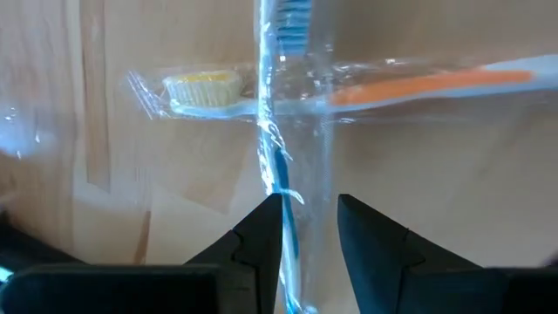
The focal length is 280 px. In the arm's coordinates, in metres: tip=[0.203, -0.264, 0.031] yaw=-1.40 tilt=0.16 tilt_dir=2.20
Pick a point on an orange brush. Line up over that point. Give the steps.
Orange brush: at (418, 83)
Going straight down, the gripper lands at: (311, 176)
Offset right in the picture ≈ 0.039 m
Offset up in the picture ≈ 0.045 m
Picture right, in the arm's axes = (cos(yaw), sin(yaw)) = (cos(-1.40), sin(-1.40)) = (0.170, -0.985)
Picture up, in the arm's axes = (-sin(yaw), cos(yaw)) = (0.985, 0.170)
Move = offset right * picture right + offset up * picture up = 0.039 * (0.170, -0.985) + 0.045 * (0.985, 0.170) = (0.051, -0.031) m
Goal = tip + move = (0.203, -0.264) + (0.051, -0.031) = (0.254, -0.295) m
Length of the move = sqrt(0.051^2 + (-0.031)^2) = 0.060 m
Lined up before the move (within 0.02 m)? 0.060 >= 0.02, so no
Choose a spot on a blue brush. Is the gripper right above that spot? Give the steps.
Blue brush: at (279, 166)
Going straight down, the gripper lands at: (311, 176)
Offset right in the picture ≈ -0.014 m
Offset up in the picture ≈ 0.006 m
Picture right, in the arm's axes = (cos(yaw), sin(yaw)) = (cos(-1.40), sin(-1.40)) = (0.170, -0.985)
Picture up, in the arm's axes = (-sin(yaw), cos(yaw)) = (0.985, 0.170)
Move = offset right * picture right + offset up * picture up = -0.014 * (0.170, -0.985) + 0.006 * (0.985, 0.170) = (0.004, 0.015) m
Goal = tip + move = (0.203, -0.264) + (0.004, 0.015) = (0.207, -0.249) m
Length of the move = sqrt(0.004^2 + 0.015^2) = 0.016 m
Lined up (within 0.02 m)? 0.016 < 0.02, so yes
